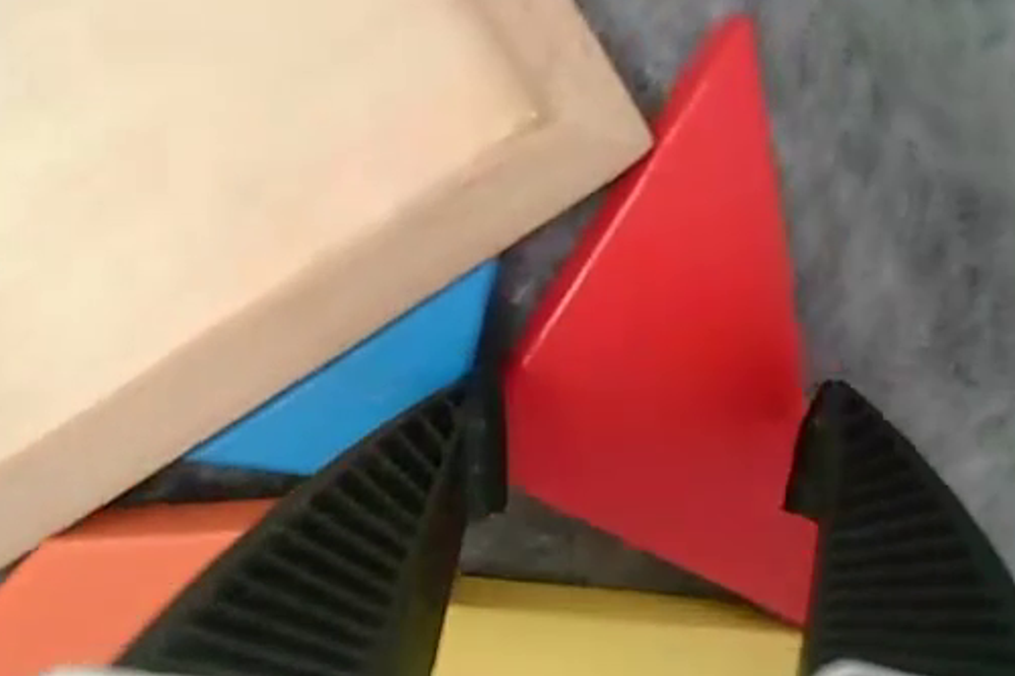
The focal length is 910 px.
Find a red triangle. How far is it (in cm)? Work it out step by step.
Location: (654, 370)
Opposite edges: (522, 337), (793, 316)
Span in pixels = sqrt((793 - 522)**2 + (337 - 316)**2) = 272 px
Real span ~ 3.9 cm
Distance from the camera = focal length * real span / span in pixels = 910 * 3.9 / 272 = 13.0 cm
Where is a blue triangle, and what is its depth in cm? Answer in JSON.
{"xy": [421, 350], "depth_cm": 12.0}
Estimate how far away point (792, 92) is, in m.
0.130
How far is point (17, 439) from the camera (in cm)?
11.4
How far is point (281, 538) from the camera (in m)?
0.092
